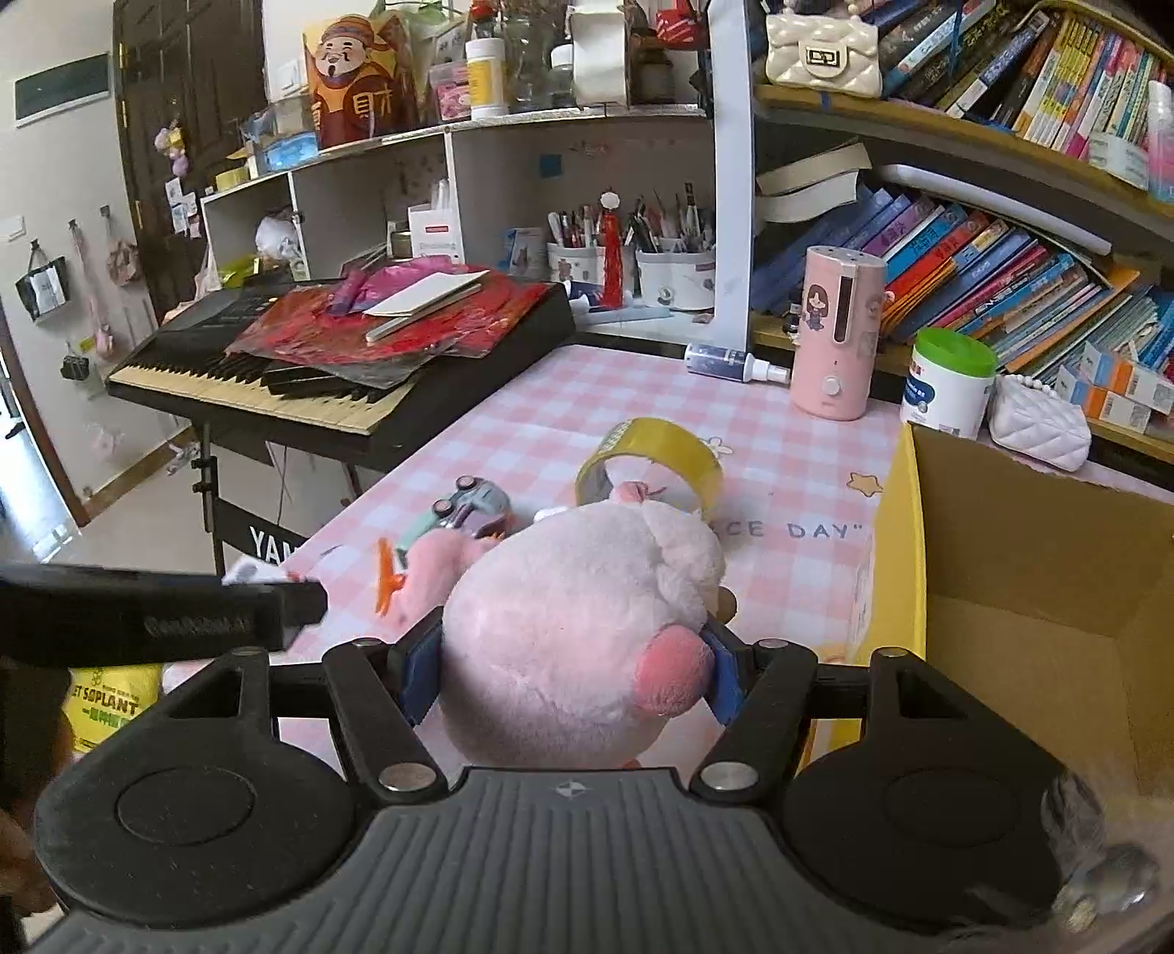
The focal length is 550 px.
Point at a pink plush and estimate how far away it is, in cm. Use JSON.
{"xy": [580, 632], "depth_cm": 10.8}
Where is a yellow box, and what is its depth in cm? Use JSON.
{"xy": [1028, 588], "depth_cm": 26.4}
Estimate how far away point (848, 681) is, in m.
0.081
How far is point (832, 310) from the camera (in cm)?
44.6
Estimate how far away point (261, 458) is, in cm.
194.9
